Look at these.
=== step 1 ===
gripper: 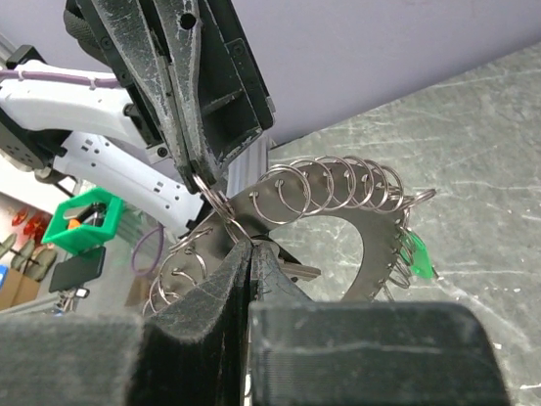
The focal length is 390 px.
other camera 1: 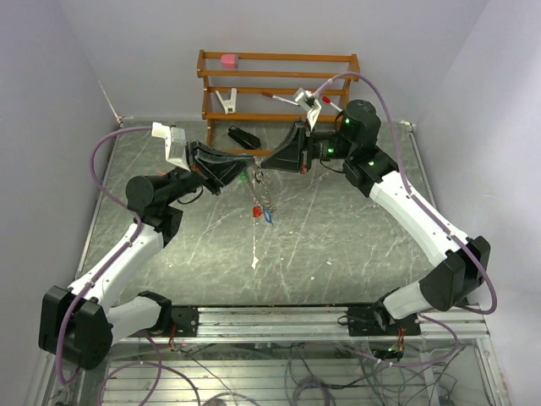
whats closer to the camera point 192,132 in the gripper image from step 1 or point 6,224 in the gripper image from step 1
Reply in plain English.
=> Point 192,132 in the gripper image from step 1 is closer.
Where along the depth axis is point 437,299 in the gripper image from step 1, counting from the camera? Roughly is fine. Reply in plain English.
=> 19 inches.
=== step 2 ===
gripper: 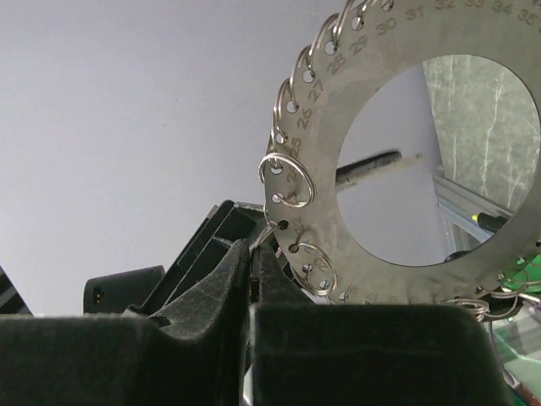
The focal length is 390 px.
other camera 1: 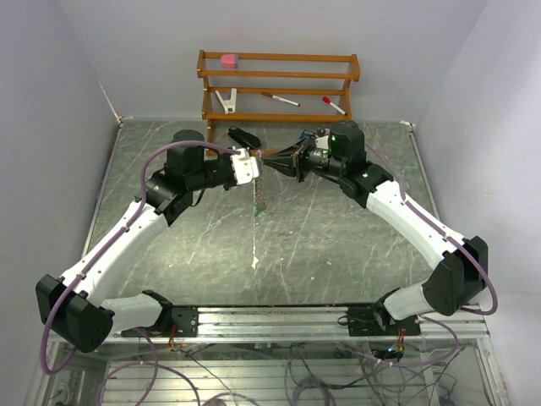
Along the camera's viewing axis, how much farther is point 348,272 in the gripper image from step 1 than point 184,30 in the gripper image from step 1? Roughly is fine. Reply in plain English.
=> That's about 15 inches.
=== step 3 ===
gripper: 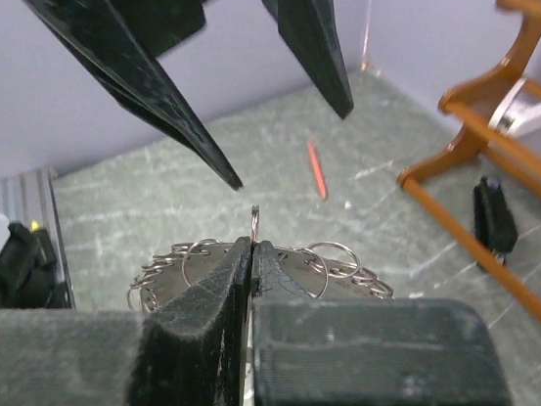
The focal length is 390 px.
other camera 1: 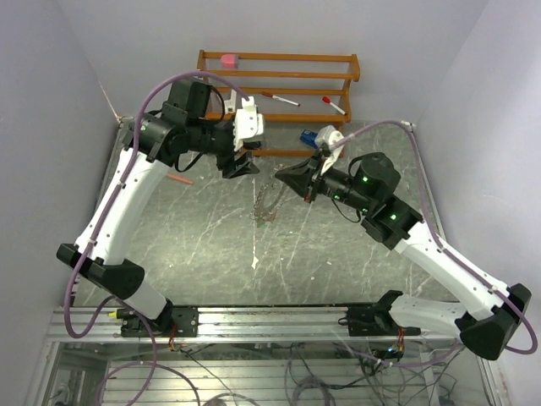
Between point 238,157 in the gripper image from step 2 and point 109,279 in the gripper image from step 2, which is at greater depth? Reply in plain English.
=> Point 238,157 in the gripper image from step 2 is the farther one.
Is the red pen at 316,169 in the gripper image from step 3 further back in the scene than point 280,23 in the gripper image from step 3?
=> Yes
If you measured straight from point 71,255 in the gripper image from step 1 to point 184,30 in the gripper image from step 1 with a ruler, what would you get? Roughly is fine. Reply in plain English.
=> Straight line: 36 inches.
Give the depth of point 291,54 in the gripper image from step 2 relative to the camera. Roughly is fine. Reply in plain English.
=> Depth: 26 inches.
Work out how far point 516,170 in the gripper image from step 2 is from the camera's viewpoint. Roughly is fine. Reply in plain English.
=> Point 516,170 in the gripper image from step 2 sits about 20 inches away.
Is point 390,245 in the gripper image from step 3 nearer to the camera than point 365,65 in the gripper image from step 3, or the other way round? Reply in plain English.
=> The nearer one is point 390,245 in the gripper image from step 3.
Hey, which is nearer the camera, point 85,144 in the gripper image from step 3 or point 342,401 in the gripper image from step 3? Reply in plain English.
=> Looks like point 342,401 in the gripper image from step 3.
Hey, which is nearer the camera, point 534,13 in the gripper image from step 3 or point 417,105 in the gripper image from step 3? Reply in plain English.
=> Point 534,13 in the gripper image from step 3, it seems.
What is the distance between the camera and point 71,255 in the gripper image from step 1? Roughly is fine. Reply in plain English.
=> About 37 inches.
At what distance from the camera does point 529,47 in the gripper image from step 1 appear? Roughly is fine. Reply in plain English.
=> Roughly 25 inches from the viewpoint.
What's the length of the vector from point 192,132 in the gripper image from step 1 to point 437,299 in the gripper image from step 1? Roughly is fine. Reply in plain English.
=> Somewhere around 17 inches.
